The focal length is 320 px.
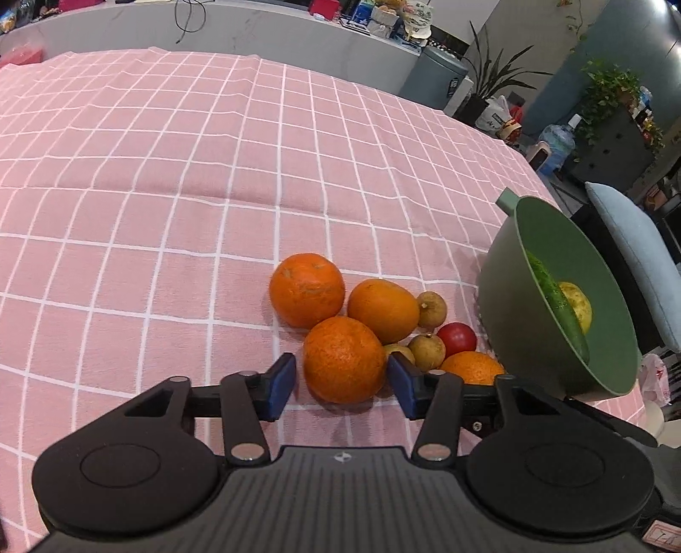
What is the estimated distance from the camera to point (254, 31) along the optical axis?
1117 millimetres

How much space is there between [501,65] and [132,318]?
2305 mm

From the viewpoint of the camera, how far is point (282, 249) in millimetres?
219

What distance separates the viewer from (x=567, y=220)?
271 millimetres

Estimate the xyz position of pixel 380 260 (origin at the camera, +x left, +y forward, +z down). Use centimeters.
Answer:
(-3.0, 24.7, -1.9)

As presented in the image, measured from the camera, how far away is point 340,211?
26.1cm

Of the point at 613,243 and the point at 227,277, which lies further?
the point at 613,243

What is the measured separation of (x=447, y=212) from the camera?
32.5 centimetres

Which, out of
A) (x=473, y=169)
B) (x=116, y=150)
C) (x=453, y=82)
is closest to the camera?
(x=116, y=150)

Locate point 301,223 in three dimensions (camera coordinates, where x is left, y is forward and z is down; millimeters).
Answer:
(31, 238, -47)

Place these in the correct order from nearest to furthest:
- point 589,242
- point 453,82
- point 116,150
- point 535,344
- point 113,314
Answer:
point 113,314, point 535,344, point 116,150, point 589,242, point 453,82

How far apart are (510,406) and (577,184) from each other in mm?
3217

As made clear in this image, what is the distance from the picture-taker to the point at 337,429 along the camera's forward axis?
16.8cm

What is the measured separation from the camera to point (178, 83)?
0.295 meters

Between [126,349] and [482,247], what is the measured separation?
1.077 ft

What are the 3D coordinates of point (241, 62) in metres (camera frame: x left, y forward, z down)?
(0.151, 0.370, -0.331)

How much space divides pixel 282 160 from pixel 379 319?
179 mm

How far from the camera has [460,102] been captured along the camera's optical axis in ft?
5.327

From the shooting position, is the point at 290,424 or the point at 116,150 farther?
the point at 116,150

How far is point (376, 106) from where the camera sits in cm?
42.1

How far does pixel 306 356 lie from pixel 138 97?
0.345 meters

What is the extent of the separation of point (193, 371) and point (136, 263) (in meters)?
0.080

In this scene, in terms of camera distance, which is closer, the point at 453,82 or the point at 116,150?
the point at 116,150
